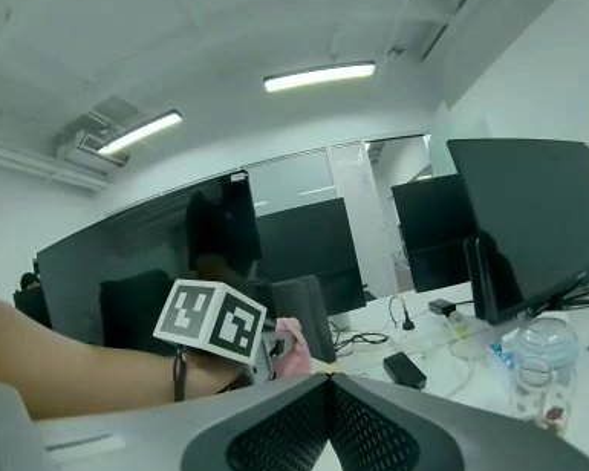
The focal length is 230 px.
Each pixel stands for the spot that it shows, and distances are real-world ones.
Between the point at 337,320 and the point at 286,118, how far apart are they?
2860 mm

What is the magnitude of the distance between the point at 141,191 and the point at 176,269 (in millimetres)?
3522

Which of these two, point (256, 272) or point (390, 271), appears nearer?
point (256, 272)

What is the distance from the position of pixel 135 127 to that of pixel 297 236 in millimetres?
2679

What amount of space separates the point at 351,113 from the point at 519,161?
290.2 cm

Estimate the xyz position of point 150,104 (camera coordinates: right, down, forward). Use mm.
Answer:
(-2116, -1904, 2986)

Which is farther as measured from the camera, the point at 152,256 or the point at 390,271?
the point at 390,271

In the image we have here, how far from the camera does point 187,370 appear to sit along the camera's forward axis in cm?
19.3

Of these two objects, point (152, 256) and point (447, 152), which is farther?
point (447, 152)

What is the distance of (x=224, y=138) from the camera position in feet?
9.971

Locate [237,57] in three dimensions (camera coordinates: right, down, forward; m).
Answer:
(-0.772, -2.241, 2.596)

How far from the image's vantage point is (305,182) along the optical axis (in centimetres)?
288.3

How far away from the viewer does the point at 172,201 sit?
0.384 metres

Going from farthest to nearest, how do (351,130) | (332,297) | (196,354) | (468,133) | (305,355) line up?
(351,130)
(468,133)
(332,297)
(305,355)
(196,354)

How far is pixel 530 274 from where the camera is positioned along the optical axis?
1.012ft

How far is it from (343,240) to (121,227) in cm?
57.5

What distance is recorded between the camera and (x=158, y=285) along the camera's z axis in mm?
382

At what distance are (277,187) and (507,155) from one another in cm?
267.9

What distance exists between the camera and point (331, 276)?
71.5 cm

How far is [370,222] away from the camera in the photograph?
2.745 metres

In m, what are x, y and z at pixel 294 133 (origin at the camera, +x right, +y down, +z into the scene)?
(-0.023, -1.319, 2.929)

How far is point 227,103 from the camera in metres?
3.047

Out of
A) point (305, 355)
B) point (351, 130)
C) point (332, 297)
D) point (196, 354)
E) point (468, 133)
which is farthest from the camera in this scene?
point (351, 130)
